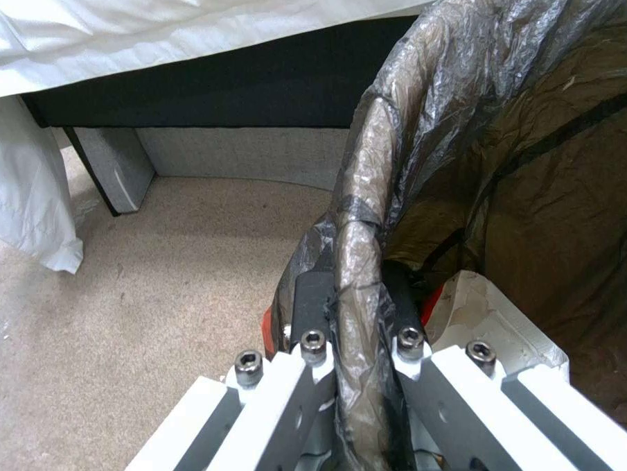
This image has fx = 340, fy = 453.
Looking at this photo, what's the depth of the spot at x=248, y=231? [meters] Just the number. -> 0.655
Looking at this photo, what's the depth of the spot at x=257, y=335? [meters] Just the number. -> 0.525
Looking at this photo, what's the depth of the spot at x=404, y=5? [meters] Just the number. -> 0.321
